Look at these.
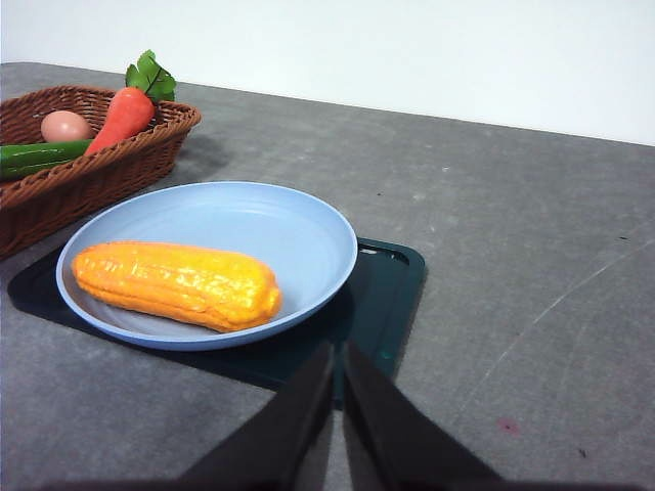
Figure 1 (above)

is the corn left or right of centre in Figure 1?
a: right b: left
b
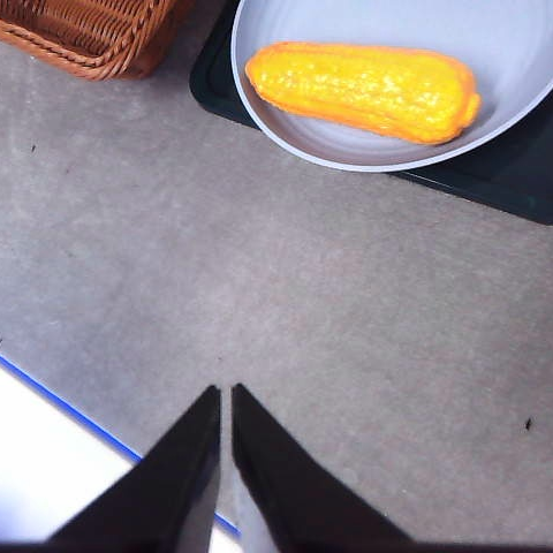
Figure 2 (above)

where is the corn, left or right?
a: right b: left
a
